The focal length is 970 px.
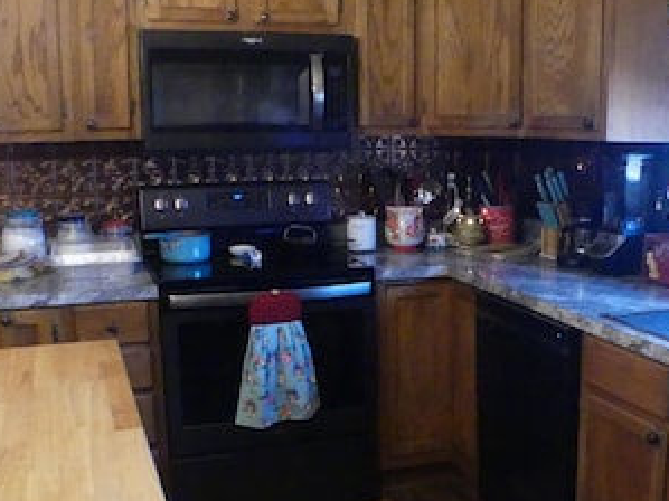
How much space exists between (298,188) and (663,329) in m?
1.73

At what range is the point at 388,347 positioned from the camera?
3497 mm

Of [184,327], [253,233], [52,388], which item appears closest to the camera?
[52,388]

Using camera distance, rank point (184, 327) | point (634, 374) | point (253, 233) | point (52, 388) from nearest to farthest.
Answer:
1. point (52, 388)
2. point (634, 374)
3. point (184, 327)
4. point (253, 233)

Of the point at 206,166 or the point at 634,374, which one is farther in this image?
the point at 206,166

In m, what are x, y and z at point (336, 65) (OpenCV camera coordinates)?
(0.01, -0.67, 3.60)

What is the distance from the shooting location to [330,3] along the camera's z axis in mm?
3641

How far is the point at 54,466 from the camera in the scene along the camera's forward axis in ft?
5.21

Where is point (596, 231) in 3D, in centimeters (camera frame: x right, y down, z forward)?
(91, -7, 331)

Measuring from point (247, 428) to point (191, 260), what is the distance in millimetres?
674

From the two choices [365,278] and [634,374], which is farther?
[365,278]

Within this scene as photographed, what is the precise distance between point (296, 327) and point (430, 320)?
556 millimetres

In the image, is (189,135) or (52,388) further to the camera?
(189,135)

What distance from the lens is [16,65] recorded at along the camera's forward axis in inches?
137

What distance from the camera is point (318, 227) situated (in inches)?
151

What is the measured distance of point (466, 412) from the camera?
350 cm

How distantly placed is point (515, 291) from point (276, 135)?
3.61 feet

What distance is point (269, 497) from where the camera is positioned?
11.0 ft

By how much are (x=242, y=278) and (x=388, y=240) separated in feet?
2.72

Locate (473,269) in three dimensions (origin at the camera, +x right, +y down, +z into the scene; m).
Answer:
(0.48, 0.07, 3.35)

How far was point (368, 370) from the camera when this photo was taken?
339 cm

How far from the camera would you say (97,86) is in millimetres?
3515

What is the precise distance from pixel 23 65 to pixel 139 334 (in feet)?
3.35
